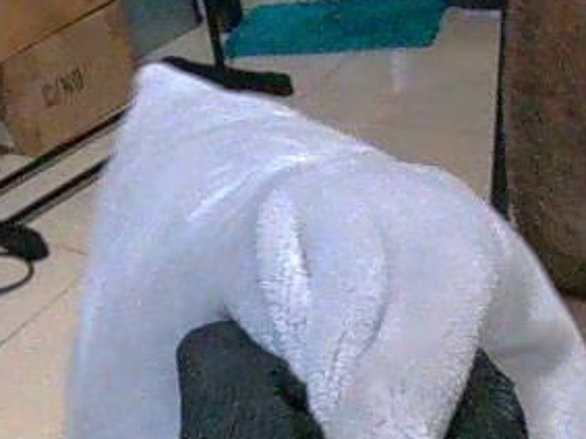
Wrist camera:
(1) What's the distance to the point at column 365, row 237 from the camera position? (in inches) Round it. Number only.
Solution: 3
(2) What's the distance to the point at column 384, row 216 from the camera position? (in inches) Round it. Number only.
Solution: 3
(3) What's the distance to the point at column 309, row 299 from the camera position? (in inches) Round it. Number only.
Solution: 3
(4) What's the distance to the point at column 197, row 249 from the camera position? (in inches) Round it. Number only.
Solution: 4
(5) What's the distance to the point at column 357, row 261 from the camera position? (in inches) Round it. Number only.
Solution: 3
(6) What's the distance to the point at column 27, row 253 from the camera position? (in inches) Round it. Number only.
Solution: 51
(7) distance camera the point at column 582, row 437
(in inches) Round it. Number only.
Solution: 4
